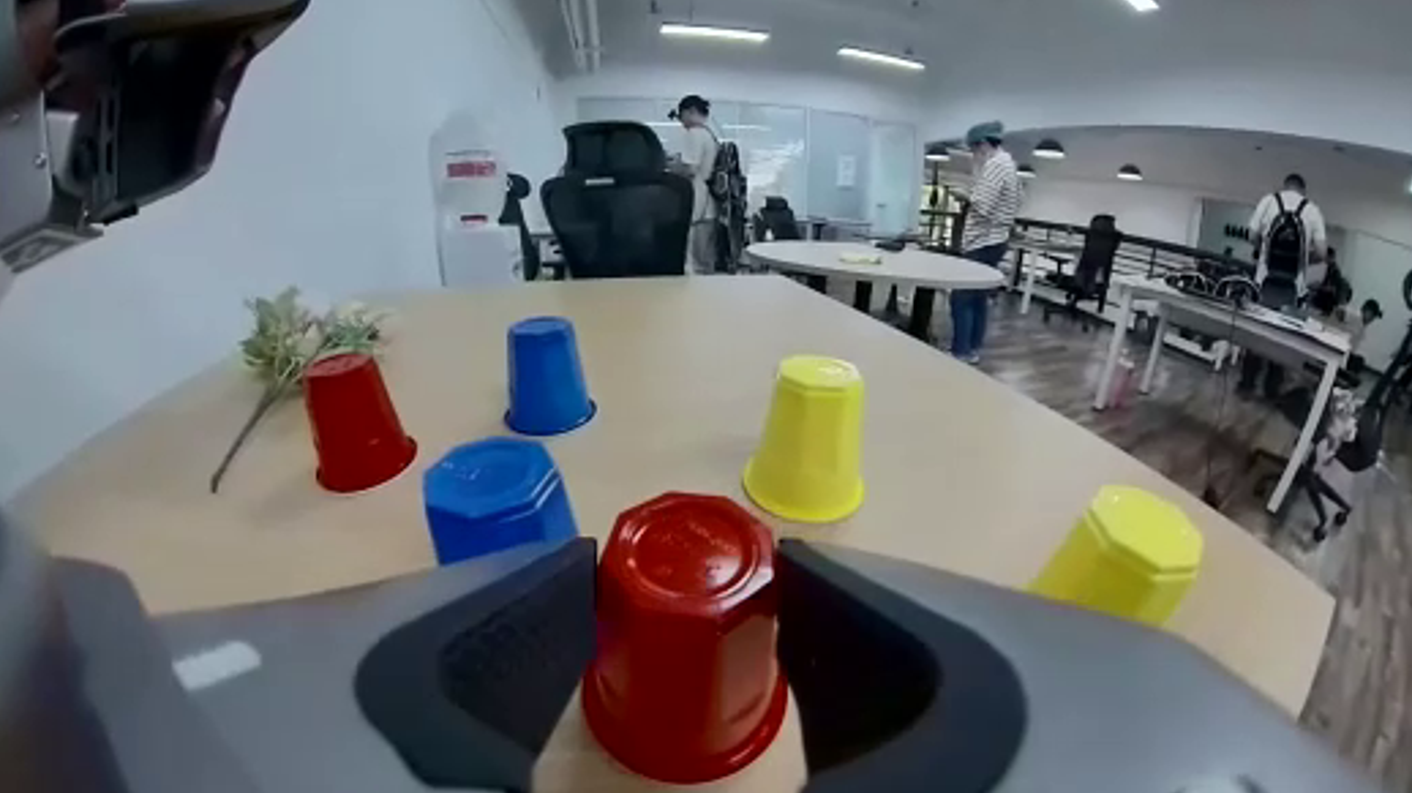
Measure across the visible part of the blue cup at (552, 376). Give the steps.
Real span ≈ 5.4 cm
Edge pixels: (508, 376), (581, 376)
Span in the image = 581 - 508 = 73 px
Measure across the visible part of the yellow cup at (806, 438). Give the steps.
Real span ≈ 5.3 cm
Edge pixels: (761, 438), (860, 438)
Span in the image = 860 - 761 = 99 px
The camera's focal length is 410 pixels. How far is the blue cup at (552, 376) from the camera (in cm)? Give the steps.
Distance = focal length · real span / span in the image = 410 · 5.4 / 73 = 30.3 cm
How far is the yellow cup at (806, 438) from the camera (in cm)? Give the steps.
Distance = focal length · real span / span in the image = 410 · 5.3 / 99 = 21.9 cm
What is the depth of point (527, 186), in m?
2.302
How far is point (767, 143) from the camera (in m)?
5.088
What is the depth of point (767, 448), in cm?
22.4
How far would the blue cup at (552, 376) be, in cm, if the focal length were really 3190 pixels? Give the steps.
Distance = focal length · real span / span in the image = 3190 · 5.4 / 73 = 236.0 cm
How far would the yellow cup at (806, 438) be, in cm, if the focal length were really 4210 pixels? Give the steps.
Distance = focal length · real span / span in the image = 4210 · 5.3 / 99 = 225.4 cm
